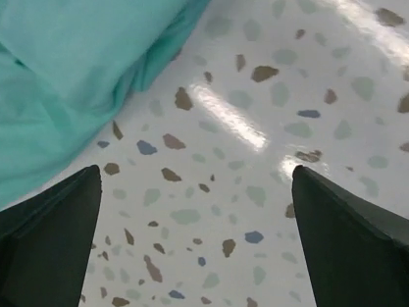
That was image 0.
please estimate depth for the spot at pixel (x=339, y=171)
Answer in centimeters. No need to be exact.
Its depth is about 30 cm.
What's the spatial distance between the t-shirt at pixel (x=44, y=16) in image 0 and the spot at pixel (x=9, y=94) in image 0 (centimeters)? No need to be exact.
Best guess: 8 cm.
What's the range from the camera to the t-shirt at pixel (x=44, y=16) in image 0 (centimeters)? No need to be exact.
29 cm, roughly.
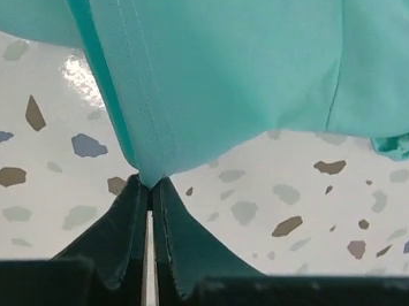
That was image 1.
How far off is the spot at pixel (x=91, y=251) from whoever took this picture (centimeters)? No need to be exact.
Estimated at 8 cm.
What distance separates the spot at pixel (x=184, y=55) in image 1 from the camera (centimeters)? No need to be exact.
The depth is 19 cm.
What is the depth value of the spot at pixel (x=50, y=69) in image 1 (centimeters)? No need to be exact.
The depth is 19 cm.
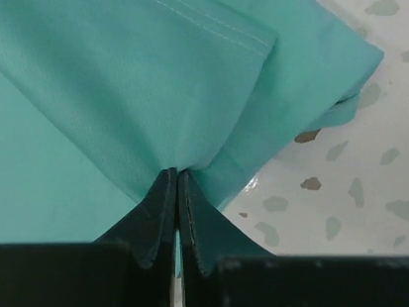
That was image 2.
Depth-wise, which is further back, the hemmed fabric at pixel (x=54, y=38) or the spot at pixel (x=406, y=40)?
The spot at pixel (x=406, y=40) is more distant.
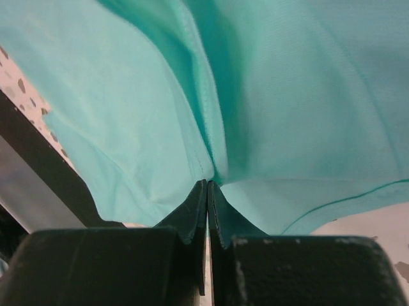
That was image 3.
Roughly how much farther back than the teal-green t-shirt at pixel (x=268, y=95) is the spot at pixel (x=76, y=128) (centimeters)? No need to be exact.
About 12 cm further away.
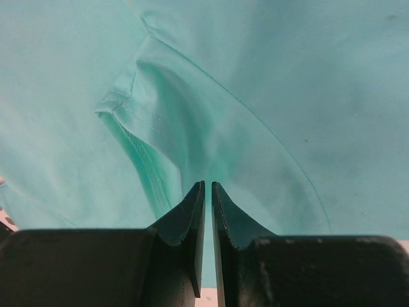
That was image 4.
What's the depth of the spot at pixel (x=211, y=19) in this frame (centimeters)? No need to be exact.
14 cm, roughly.
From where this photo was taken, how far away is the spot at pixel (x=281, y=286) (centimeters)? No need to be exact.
About 3 cm.
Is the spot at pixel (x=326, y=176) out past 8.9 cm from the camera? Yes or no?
Yes
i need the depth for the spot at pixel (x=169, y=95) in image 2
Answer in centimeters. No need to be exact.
Maybe 17 cm.
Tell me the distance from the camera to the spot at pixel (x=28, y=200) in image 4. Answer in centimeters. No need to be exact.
26 cm from the camera.
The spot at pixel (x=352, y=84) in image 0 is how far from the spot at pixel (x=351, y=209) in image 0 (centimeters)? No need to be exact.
About 20 cm apart.
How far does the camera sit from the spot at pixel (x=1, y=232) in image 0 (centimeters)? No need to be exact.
About 8 cm.
